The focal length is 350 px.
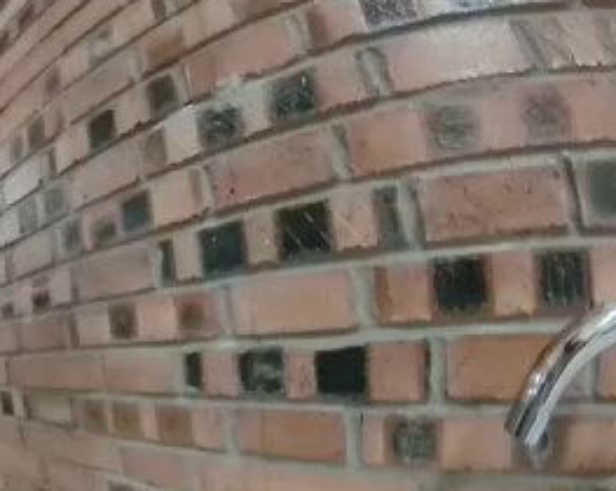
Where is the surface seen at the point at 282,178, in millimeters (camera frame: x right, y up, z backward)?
(-21, 58, -330)

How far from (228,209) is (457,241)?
0.194m

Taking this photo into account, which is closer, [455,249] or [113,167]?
[455,249]

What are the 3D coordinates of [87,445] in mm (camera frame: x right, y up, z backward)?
(-288, -270, -365)

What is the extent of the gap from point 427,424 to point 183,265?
0.266 meters

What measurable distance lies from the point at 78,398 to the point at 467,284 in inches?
18.27

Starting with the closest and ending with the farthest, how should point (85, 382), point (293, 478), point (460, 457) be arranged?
point (460, 457), point (293, 478), point (85, 382)

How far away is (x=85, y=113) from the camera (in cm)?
40.0

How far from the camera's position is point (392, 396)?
29.1 cm

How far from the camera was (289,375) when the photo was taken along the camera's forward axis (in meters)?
0.312

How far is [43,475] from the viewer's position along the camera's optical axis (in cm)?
38.9

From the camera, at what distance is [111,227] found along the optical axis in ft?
1.235

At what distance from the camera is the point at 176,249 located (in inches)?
13.84

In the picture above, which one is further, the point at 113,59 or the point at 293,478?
the point at 113,59

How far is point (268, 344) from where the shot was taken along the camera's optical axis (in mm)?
320

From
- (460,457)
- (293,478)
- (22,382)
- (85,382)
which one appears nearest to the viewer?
(460,457)

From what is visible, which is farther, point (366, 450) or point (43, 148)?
point (43, 148)

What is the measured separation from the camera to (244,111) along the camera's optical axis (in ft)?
1.129

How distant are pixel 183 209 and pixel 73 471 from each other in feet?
1.400

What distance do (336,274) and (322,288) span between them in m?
0.016

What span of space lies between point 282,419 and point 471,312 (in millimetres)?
184

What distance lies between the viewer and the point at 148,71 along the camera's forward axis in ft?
1.237

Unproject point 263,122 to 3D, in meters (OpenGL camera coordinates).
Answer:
(-0.035, 0.113, -0.339)
